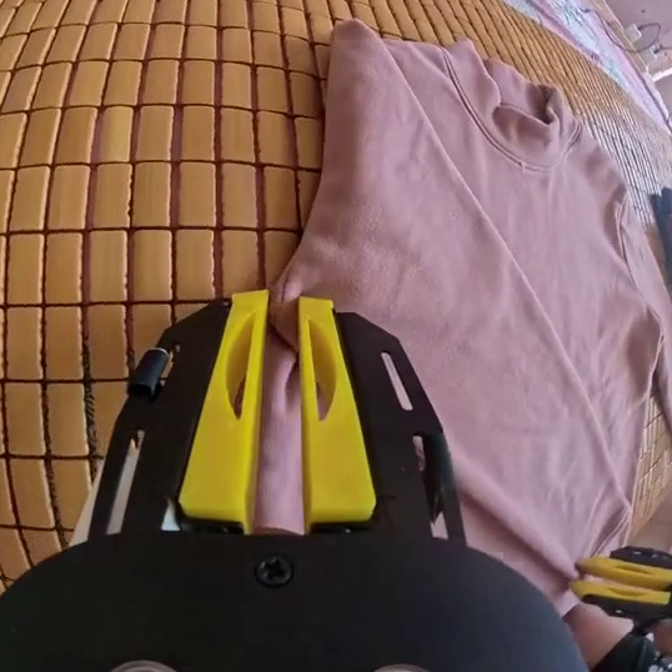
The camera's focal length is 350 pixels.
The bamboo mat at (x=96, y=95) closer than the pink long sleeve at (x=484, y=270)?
yes

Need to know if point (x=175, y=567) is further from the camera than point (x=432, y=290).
no

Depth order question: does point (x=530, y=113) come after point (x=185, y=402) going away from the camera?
yes

